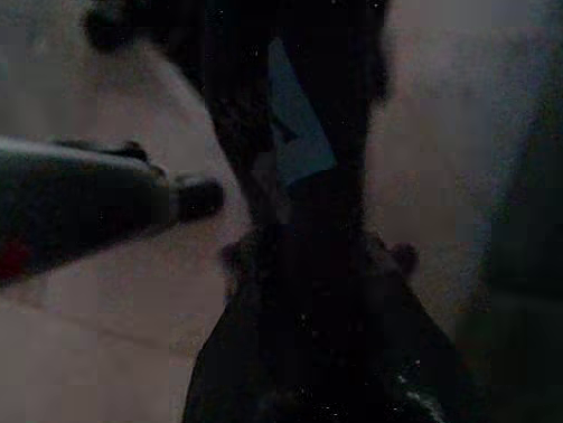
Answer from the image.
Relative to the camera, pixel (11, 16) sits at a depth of 0.632 meters.
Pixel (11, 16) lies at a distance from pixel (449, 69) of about 0.627 meters.
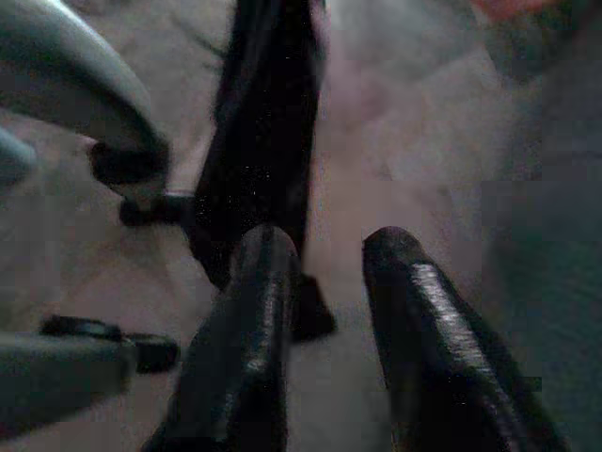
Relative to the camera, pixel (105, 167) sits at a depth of 0.417 meters.
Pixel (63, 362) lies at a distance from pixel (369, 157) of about 0.721 meters.
